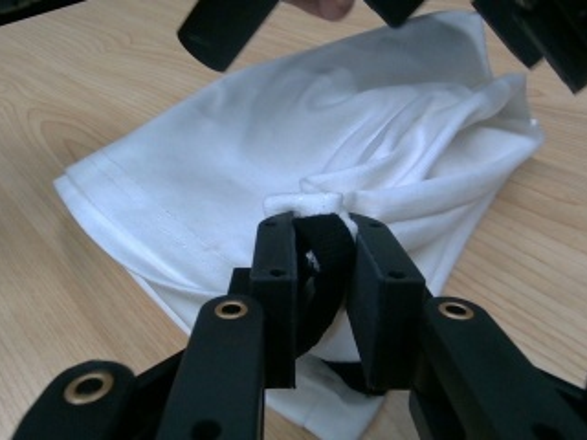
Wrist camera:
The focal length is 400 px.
Which is closer to where the photo was taken from, pixel <55, 72> or pixel <549, 308>?
(A) pixel <549, 308>
(B) pixel <55, 72>
A

What is the depth value of pixel <382, 406>?
(A) 40 centimetres
(B) 25 centimetres
(C) 10 centimetres
(D) 16 centimetres
C

Does pixel <19, 352> lie farther from the camera than pixel <501, 213>?
(A) No
(B) Yes
A

